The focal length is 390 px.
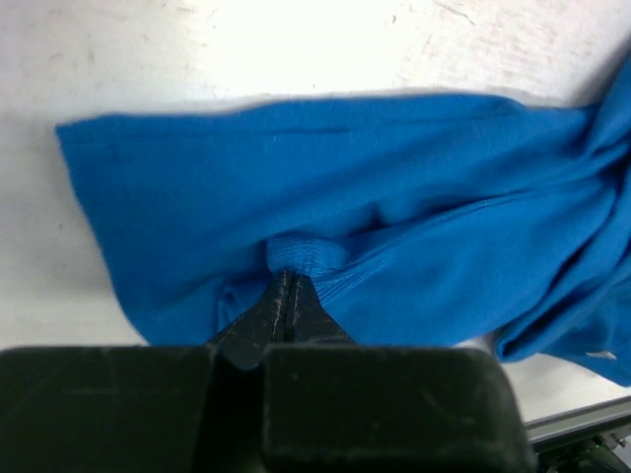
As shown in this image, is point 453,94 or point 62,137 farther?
point 453,94

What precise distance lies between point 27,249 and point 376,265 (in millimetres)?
127

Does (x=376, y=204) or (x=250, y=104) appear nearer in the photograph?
(x=250, y=104)

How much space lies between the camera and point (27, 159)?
0.112 meters

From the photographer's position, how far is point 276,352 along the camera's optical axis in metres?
0.036

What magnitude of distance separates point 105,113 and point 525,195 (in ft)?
0.570

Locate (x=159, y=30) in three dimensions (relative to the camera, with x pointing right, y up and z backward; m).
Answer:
(-0.042, 0.059, -0.107)

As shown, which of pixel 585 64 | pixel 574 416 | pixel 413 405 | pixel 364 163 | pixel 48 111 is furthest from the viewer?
pixel 574 416

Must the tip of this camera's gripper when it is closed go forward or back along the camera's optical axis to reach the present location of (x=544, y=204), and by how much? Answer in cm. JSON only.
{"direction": "forward", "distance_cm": 3.5}

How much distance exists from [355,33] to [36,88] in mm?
96

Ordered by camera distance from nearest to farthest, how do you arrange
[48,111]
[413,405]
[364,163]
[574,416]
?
[413,405], [48,111], [364,163], [574,416]

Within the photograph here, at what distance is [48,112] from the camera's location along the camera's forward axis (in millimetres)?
108

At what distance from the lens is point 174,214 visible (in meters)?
0.132

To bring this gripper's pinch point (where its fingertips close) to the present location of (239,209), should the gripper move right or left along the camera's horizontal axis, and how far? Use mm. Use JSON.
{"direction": "left", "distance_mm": 19}

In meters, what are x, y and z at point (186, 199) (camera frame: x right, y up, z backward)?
(-0.041, 0.014, -0.131)

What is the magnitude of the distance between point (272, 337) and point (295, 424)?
0.184ft

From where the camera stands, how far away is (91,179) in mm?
118

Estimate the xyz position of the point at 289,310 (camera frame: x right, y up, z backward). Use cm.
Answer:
(-0.5, -1.9, -10.5)

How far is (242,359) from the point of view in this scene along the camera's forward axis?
0.070 m

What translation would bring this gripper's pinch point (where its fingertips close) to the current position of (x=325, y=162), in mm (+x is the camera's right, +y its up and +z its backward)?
(12, 45, 8)

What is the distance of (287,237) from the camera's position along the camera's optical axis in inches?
5.81

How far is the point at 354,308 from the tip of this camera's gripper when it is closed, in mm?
36

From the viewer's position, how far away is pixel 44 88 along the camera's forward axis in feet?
0.345

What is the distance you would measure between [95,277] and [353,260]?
98mm

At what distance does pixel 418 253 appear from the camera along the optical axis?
172 mm

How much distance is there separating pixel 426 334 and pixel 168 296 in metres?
0.120

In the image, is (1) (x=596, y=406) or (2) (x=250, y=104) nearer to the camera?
(2) (x=250, y=104)
